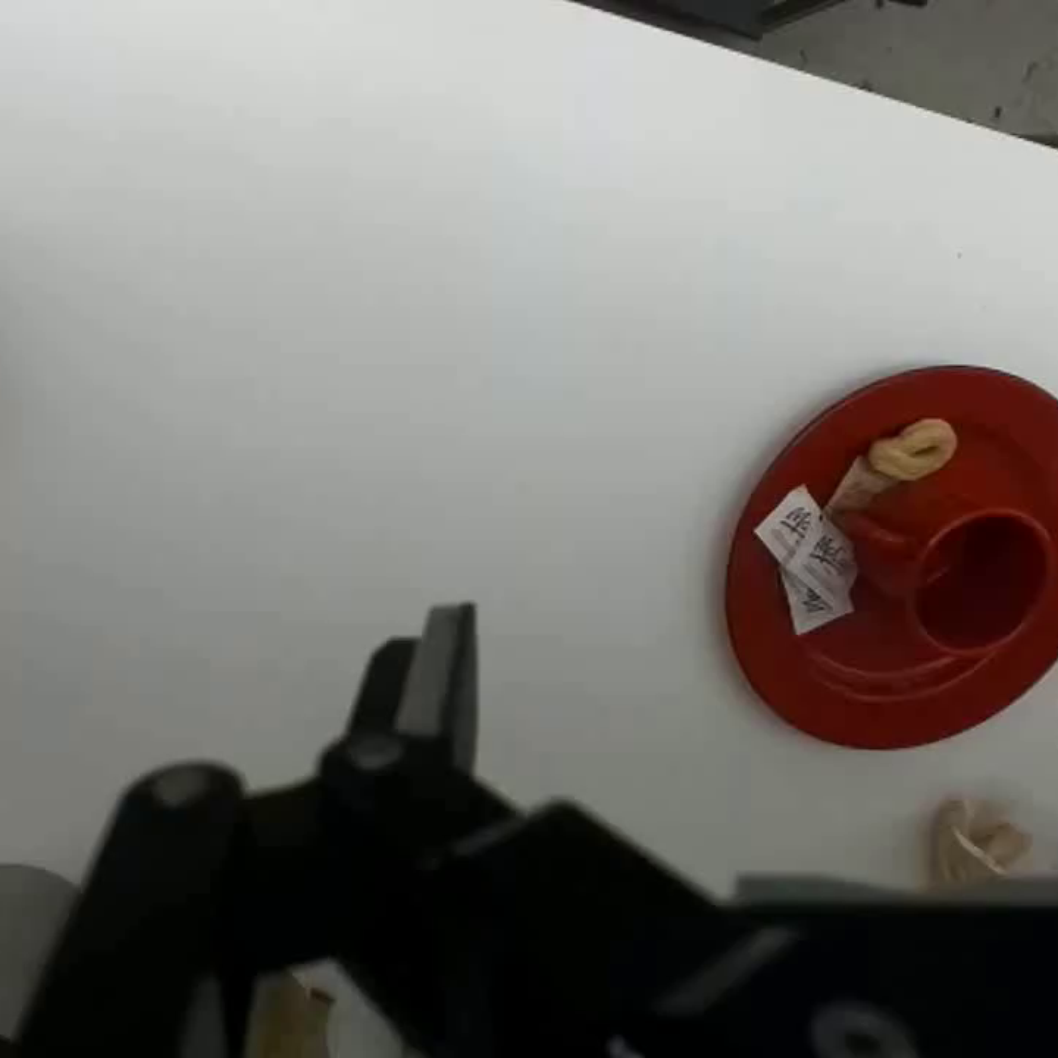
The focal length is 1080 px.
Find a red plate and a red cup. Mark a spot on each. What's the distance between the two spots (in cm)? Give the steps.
Red plate: pixel (860, 688), depth: about 70.6 cm
Red cup: pixel (951, 553), depth: about 68.2 cm
Difference across the image: about 10.3 cm
Depth difference = 70.6 - 68.2 = 2.4 cm
Distance = sqrt(difference across the image^2 + depth difference^2) = sqrt(10.3^2 + 2.4^2) = 10.6 cm
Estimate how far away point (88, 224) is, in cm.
53.8
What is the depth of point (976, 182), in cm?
61.1
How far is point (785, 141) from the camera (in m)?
0.585
